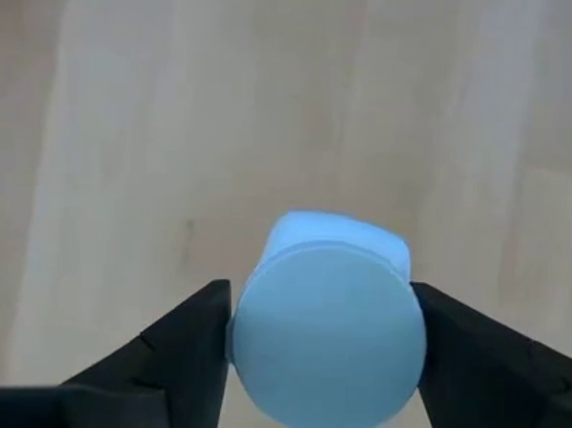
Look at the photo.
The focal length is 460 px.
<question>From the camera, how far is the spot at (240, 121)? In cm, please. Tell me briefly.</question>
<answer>The spot at (240, 121) sits 22.4 cm from the camera.</answer>
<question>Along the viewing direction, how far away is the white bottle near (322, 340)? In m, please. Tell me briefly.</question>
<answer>The distance between the lens and the white bottle near (322, 340) is 0.092 m.</answer>
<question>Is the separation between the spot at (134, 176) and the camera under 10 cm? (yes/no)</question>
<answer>no</answer>
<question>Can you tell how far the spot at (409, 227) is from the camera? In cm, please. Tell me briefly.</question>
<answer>The z-distance from the camera to the spot at (409, 227) is 23.4 cm.</answer>
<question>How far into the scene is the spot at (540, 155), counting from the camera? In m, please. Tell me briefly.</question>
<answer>Measured from the camera, the spot at (540, 155) is 0.243 m away.</answer>
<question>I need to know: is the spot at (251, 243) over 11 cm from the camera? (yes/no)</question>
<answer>yes</answer>
